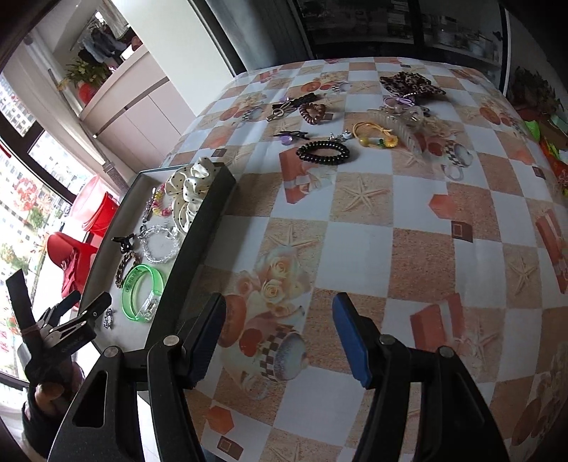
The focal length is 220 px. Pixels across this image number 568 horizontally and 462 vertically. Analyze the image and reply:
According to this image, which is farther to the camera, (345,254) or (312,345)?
(345,254)

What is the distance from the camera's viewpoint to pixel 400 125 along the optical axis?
0.659 ft

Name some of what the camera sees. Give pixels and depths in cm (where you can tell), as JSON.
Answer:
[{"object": "tray", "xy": [199, 227], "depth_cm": 23.2}, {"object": "brown scrunchie", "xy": [312, 112], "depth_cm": 29.0}, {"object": "black coil hair tie", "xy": [323, 152]}, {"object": "yellow tie", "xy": [373, 137]}, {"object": "leopard bow", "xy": [412, 85], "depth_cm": 23.2}, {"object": "checked tablecloth", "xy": [408, 231], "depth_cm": 17.8}]

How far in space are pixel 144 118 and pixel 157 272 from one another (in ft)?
3.966

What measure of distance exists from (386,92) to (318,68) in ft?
0.728

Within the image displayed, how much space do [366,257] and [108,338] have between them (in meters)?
0.372

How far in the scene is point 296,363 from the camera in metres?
0.162

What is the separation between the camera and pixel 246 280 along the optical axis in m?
0.213

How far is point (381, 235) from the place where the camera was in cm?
18.6

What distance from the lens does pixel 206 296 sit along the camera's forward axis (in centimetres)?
22.0

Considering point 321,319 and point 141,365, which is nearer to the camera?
point 141,365

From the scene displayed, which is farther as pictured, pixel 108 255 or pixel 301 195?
pixel 108 255

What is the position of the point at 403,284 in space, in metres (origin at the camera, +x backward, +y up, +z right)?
(-0.160, -0.035, 0.105)

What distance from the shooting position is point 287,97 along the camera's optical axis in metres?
0.351

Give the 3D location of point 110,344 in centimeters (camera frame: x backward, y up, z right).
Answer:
(-23.1, -15.5, -25.6)

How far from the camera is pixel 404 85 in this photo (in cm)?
22.7

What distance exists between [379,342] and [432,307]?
0.369 ft

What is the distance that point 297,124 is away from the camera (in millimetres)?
301
